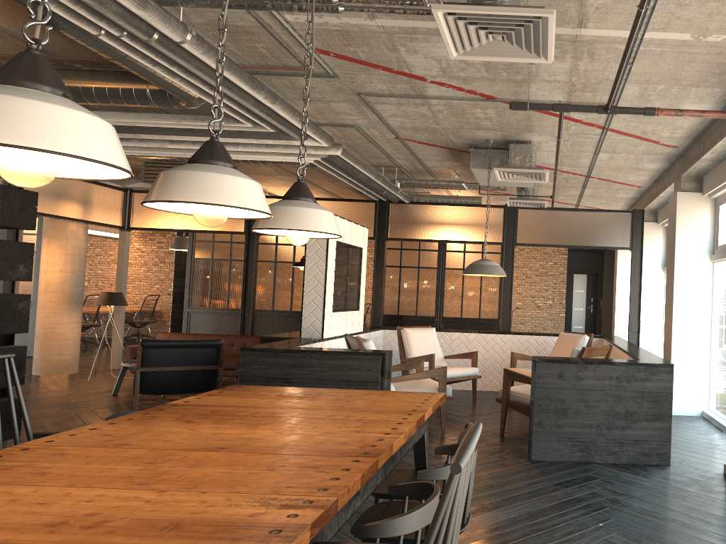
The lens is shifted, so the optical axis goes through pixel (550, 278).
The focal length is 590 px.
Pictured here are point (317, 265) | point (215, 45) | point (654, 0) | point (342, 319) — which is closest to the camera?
point (654, 0)

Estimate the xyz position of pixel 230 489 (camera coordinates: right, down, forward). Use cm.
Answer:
(-83, 55, 154)

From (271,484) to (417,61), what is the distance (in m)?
3.69

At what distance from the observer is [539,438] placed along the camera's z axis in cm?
480

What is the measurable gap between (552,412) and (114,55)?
12.8 ft

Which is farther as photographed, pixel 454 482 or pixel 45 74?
pixel 45 74

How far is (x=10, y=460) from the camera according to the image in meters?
1.72

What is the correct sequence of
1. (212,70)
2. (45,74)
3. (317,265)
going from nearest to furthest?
(45,74) < (212,70) < (317,265)

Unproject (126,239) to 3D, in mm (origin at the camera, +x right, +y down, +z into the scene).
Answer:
(-6453, -593, 8985)

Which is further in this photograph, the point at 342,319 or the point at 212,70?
the point at 342,319

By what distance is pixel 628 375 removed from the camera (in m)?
4.83

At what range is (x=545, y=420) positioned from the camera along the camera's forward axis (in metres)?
4.81

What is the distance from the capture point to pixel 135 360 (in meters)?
7.24

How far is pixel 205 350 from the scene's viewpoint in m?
5.87

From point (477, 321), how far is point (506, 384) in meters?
4.54

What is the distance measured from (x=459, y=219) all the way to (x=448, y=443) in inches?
178

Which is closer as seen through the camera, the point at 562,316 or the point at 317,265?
the point at 317,265

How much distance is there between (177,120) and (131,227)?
504 cm

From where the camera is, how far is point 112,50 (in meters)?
3.71

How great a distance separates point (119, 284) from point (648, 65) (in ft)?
28.6

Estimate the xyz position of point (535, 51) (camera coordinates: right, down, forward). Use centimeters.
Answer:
(-9, -129, 336)

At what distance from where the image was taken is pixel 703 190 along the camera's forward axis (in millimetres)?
7098

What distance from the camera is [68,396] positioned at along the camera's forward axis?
6.68 meters
